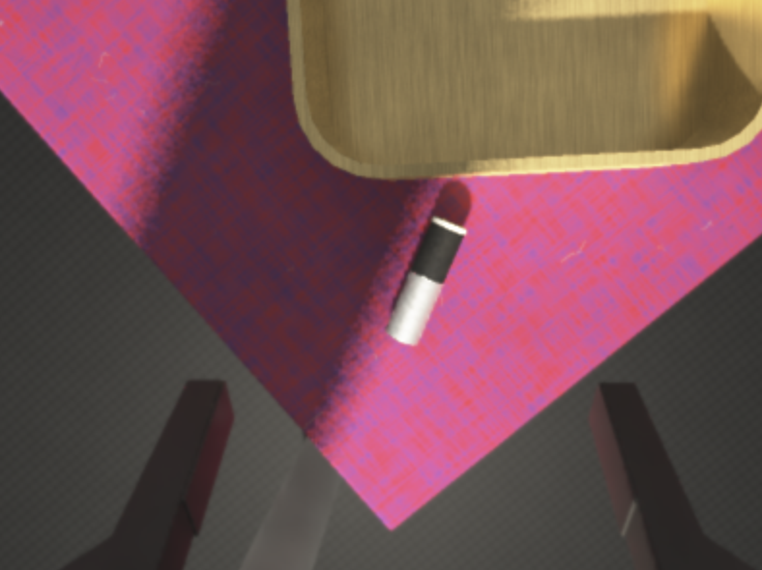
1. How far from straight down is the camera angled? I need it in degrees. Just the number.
10
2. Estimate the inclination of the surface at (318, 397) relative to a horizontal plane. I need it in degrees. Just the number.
0
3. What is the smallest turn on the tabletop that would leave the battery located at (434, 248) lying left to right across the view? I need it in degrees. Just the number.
67
